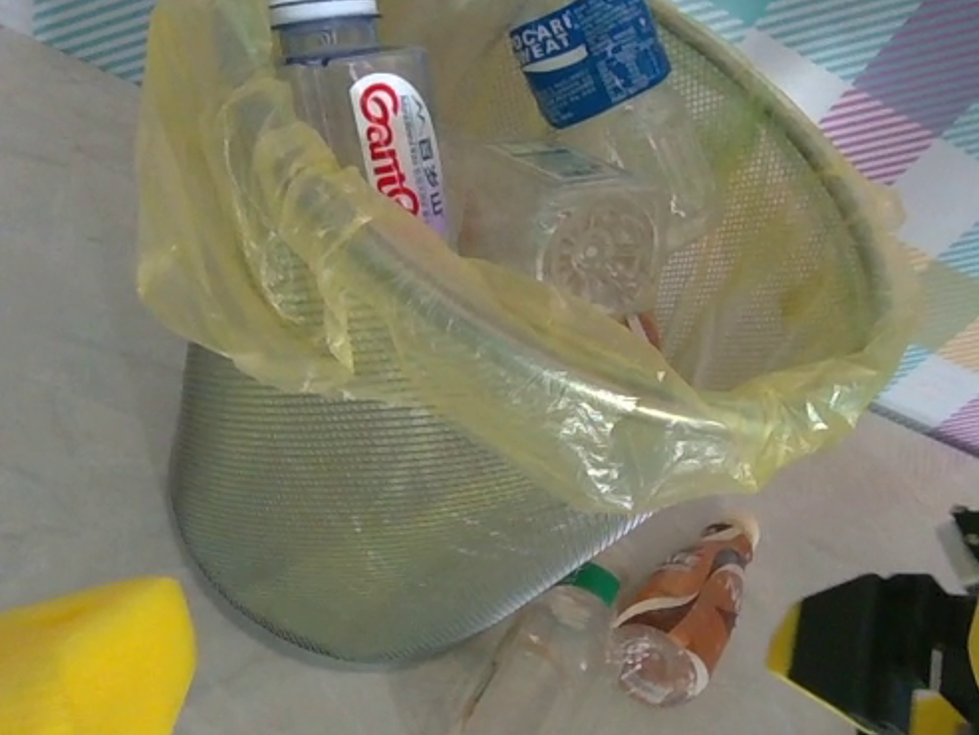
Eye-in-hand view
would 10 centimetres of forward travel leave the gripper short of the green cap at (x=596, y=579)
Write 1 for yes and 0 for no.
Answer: 1
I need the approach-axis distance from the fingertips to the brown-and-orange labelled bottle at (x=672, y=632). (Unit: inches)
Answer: 9.2 inches
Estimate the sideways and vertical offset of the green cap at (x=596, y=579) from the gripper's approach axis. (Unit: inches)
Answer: Right by 0.5 inches, down by 9.8 inches
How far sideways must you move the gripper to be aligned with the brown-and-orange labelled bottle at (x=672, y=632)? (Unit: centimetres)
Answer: Right by 5.2 centimetres
